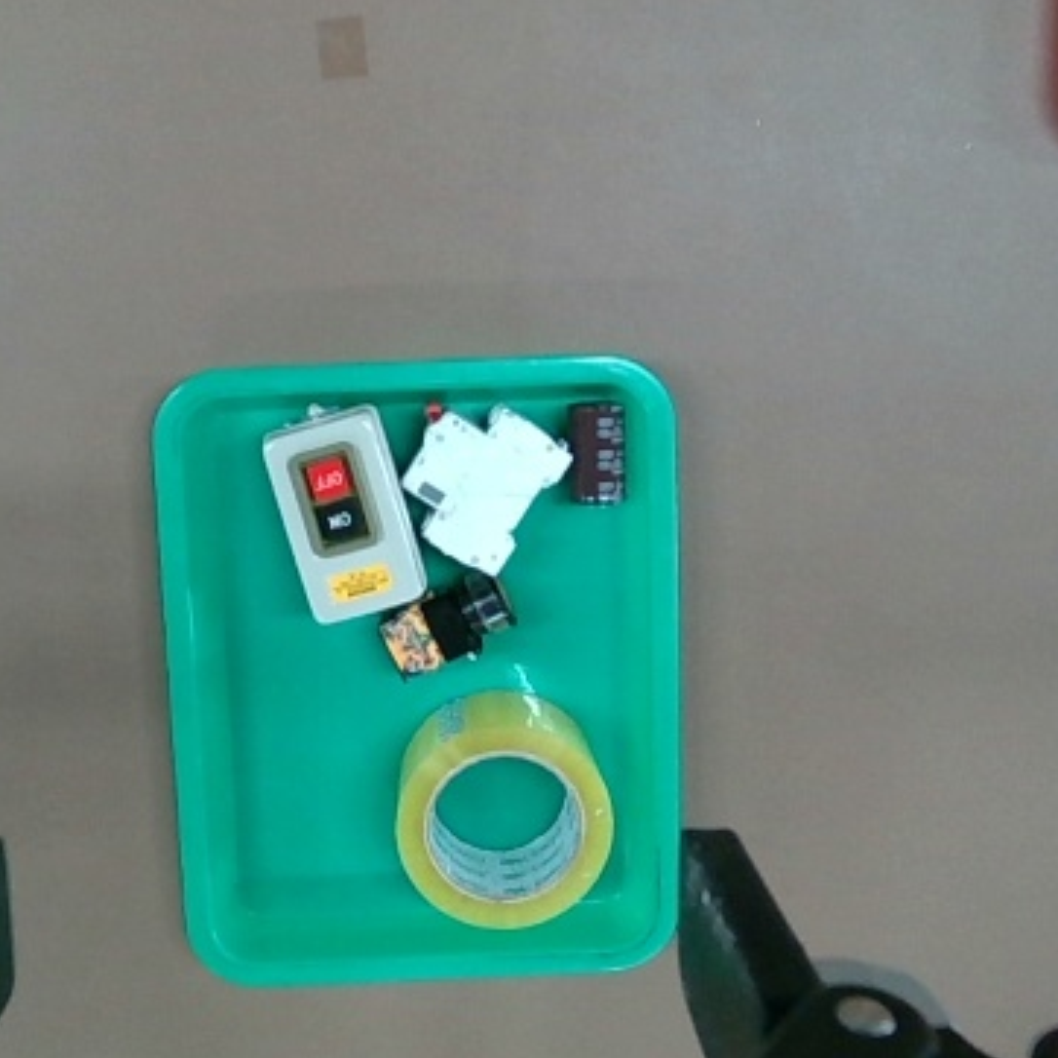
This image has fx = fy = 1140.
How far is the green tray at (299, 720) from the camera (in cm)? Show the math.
Real span ≈ 33.0 cm
Edges: (411, 365), (437, 978)
Span in pixels = √((437 - 411)² + (978 - 365)²) = 614 px
Depth = focal length · real span / span in pixels = 1140 · 33.0 / 614 = 61.3 cm
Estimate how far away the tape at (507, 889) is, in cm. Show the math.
Real span ≈ 12.0 cm
Edges: (505, 691), (505, 927)
Span in pixels = 927 - 691 = 236 px
Depth = focal length · real span / span in pixels = 1140 · 12.0 / 236 = 58.0 cm
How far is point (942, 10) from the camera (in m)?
0.57
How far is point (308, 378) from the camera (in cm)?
57.4
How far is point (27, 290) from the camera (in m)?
0.59
